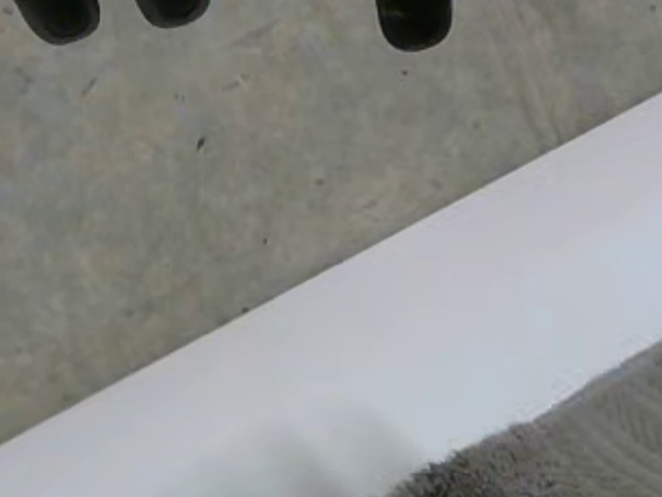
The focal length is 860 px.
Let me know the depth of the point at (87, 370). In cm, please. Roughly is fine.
approx. 49 centimetres
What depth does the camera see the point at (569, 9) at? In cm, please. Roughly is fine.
approx. 55 centimetres
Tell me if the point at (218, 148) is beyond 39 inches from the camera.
nope
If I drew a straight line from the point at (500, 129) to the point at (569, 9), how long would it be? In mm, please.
approx. 93 millimetres
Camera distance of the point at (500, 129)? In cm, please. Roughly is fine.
approx. 54 centimetres
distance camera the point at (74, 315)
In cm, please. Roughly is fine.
approx. 48 centimetres
